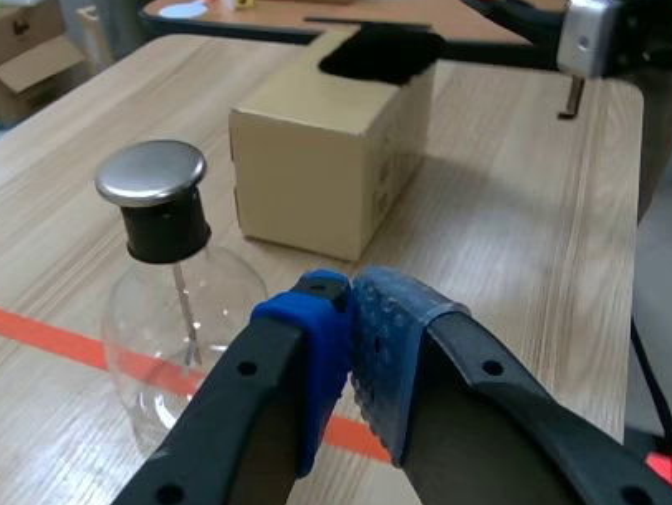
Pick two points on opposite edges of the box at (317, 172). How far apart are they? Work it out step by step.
Physical size ≈ 12.6 cm
Edge pixels: (299, 248), (341, 77)
Apparent size = √((341 − 299)² + (248 − 77)²) = 176 px
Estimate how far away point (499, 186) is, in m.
0.545
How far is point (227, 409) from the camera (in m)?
0.083
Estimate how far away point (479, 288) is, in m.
0.447
